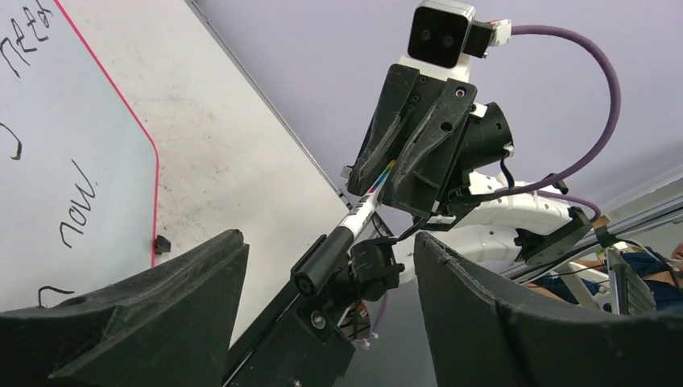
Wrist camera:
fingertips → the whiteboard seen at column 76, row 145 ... 0.287 meters
